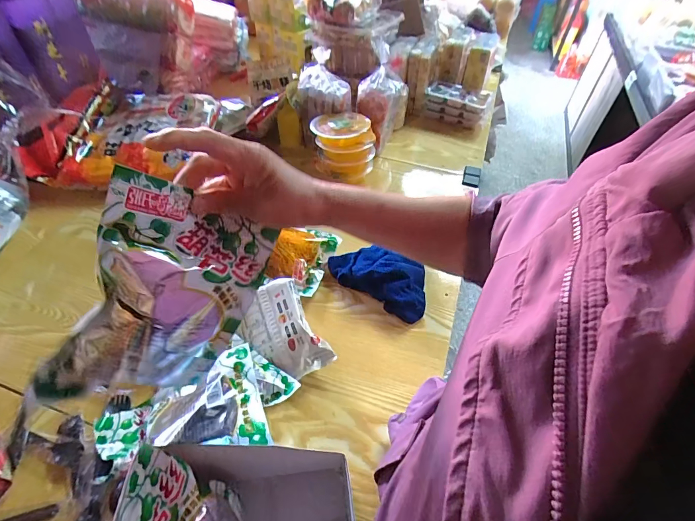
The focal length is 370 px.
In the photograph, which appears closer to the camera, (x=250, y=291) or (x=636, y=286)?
(x=636, y=286)

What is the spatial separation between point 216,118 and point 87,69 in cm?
34.2

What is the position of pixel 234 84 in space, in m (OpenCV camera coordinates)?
(-0.420, -0.656, 1.383)

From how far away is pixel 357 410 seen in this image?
0.534 m

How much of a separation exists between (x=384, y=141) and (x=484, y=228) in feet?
2.231

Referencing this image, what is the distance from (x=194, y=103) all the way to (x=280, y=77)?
0.825 ft

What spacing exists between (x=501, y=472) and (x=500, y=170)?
2744mm

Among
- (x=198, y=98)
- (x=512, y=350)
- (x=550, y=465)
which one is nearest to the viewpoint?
(x=550, y=465)

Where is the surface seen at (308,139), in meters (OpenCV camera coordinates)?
(-0.107, -0.328, 1.010)

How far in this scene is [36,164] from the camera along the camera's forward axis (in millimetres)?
827

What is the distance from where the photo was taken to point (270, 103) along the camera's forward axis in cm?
99.7

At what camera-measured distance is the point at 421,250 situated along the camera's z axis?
41.1 centimetres

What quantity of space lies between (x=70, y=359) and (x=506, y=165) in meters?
2.801

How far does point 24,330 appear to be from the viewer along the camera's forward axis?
1.990ft

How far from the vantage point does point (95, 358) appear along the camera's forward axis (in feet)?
1.001

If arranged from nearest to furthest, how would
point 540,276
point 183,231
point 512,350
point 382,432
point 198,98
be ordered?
point 512,350 → point 540,276 → point 183,231 → point 382,432 → point 198,98

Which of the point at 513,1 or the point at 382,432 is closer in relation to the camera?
the point at 382,432

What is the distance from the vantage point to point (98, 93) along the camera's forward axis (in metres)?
0.984

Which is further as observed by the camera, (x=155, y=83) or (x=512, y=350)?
(x=155, y=83)

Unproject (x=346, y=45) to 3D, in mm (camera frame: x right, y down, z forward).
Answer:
(-3, -618, 1067)

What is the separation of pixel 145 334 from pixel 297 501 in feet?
0.944

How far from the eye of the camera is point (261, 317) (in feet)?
1.905

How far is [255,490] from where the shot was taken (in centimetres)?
44.7
